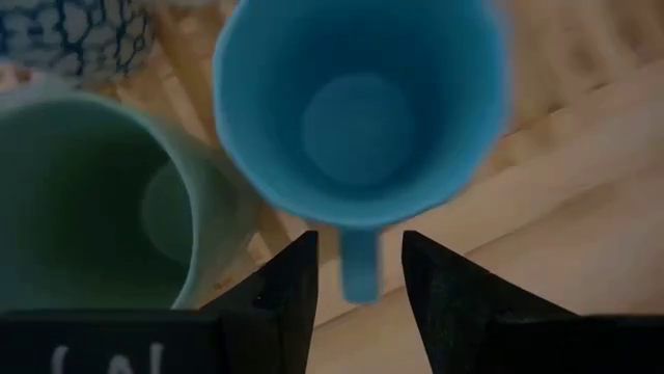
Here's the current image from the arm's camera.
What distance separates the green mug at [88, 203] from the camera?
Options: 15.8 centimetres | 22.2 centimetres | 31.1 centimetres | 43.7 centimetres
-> 15.8 centimetres
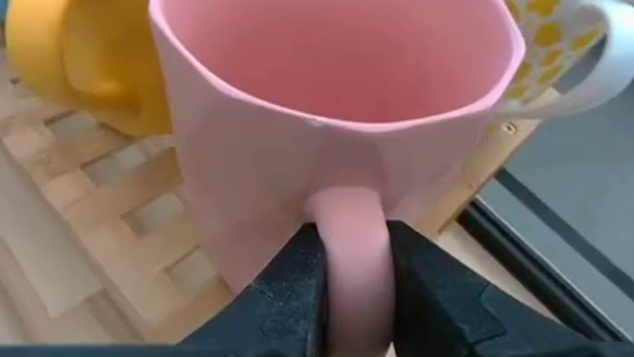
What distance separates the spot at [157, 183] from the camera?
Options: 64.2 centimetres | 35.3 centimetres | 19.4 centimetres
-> 19.4 centimetres
